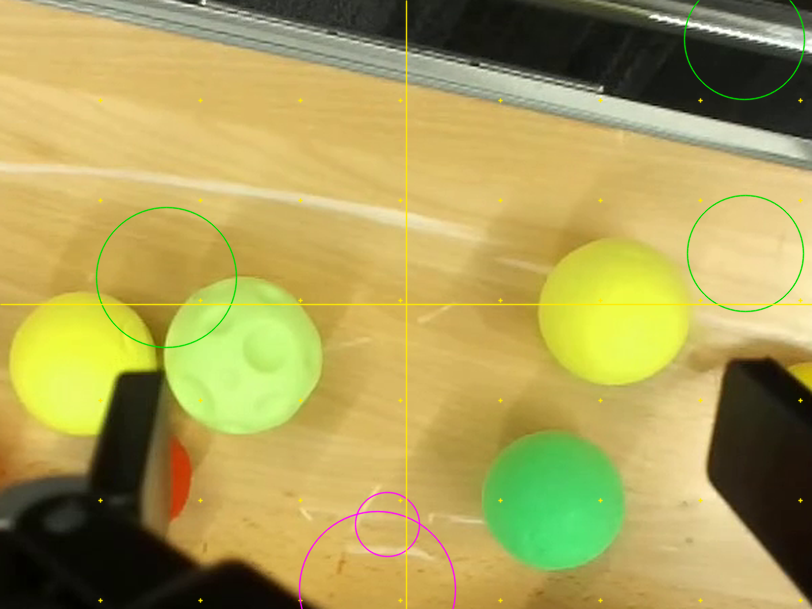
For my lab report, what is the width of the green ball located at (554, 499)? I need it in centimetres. Roughly 5.9cm
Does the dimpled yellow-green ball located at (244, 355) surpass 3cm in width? Yes
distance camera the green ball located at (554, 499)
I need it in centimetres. Roughly 41.3cm
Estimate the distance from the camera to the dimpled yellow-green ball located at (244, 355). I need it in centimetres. Roughly 39.3cm
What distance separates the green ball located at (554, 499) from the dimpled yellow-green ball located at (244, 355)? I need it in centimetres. Roughly 14.2cm
